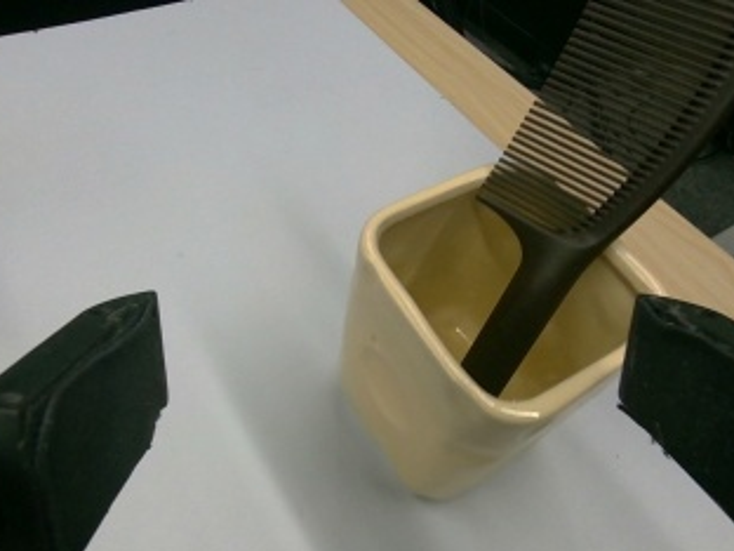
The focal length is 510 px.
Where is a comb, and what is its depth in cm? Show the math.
Pixel: (659, 60)
Opposite edges: (528, 114), (651, 205)
Size in the image = sqrt((651 - 528)^2 + (205 - 114)^2) = 153 px
Real size: about 4.6 cm
Distance = focal length * real size / size in the image = 510 * 4.6 / 153 = 15.3 cm
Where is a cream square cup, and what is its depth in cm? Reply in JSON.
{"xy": [438, 250], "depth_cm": 20.9}
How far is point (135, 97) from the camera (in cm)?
35.8
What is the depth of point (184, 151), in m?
0.33
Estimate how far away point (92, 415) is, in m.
0.07
